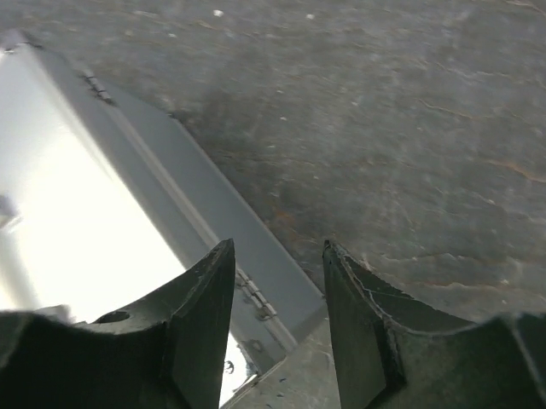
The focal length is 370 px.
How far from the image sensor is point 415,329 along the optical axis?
0.064m

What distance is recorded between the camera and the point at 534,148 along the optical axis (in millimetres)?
261

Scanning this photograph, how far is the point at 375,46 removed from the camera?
310 millimetres

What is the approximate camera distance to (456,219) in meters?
0.275

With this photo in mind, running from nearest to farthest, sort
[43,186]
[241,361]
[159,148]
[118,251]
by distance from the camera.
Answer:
[241,361]
[118,251]
[43,186]
[159,148]

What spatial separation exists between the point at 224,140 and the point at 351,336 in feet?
0.955

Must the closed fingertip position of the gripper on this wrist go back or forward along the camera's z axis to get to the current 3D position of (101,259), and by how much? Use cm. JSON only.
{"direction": "forward", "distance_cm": 3.6}

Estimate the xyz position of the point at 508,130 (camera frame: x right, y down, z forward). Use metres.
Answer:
(0.176, -0.055, 0.268)

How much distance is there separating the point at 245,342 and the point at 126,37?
377mm

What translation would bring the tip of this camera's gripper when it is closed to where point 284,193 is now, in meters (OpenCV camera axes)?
(0.008, -0.027, 0.176)

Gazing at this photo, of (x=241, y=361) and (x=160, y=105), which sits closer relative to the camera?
(x=241, y=361)

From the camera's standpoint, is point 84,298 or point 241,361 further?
point 84,298

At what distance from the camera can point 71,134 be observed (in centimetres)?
20.1

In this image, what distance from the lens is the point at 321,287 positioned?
30.5cm

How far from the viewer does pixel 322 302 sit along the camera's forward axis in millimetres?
299

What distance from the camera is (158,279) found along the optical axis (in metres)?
0.175

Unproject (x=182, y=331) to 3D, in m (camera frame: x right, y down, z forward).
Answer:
(-0.017, 0.023, 0.068)

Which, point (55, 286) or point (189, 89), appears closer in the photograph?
point (55, 286)

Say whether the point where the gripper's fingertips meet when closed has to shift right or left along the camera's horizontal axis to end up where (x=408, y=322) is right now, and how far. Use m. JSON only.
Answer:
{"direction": "right", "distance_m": 0.023}

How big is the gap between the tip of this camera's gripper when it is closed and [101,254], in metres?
0.095

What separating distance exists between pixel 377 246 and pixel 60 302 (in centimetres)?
21.9

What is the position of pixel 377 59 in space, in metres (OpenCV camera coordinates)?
(0.088, -0.122, 0.308)

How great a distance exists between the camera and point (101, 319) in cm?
7.3

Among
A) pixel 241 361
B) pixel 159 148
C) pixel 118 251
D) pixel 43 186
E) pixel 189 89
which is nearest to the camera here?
pixel 241 361

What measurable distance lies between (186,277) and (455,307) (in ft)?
0.780

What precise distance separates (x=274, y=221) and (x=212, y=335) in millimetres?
234

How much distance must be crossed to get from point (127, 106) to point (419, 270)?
9.91 inches
